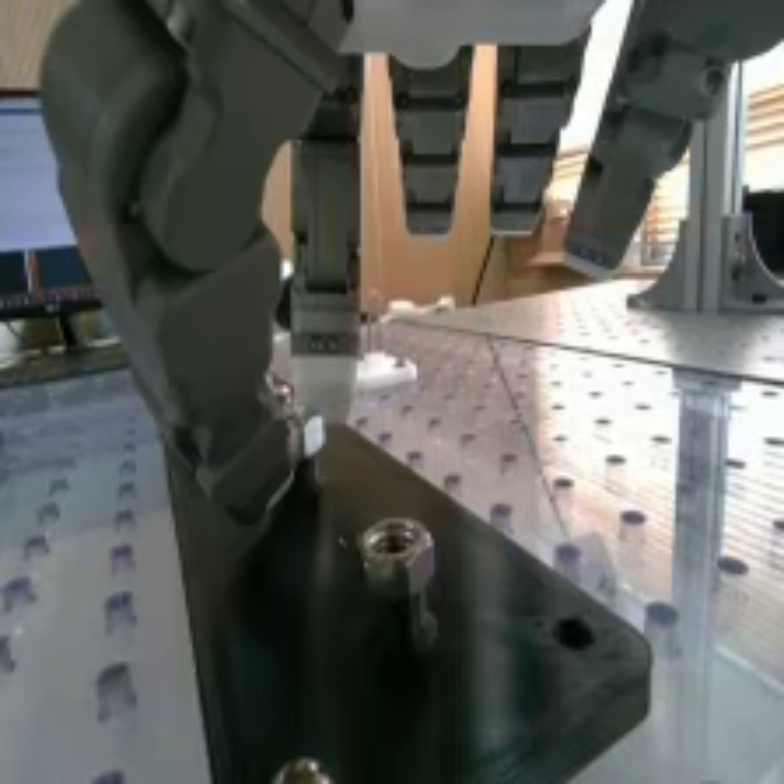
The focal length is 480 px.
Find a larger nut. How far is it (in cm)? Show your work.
Pixel: (397, 558)
Edges: (397, 519), (397, 596)
Span in the image = 596 - 519 = 77 px
Physical span ≈ 1.3 cm
Depth = focal length · physical span / span in the image = 480 · 1.3 / 77 = 8.1 cm
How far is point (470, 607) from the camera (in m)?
0.092
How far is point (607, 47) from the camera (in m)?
2.965
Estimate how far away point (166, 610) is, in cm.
11.3
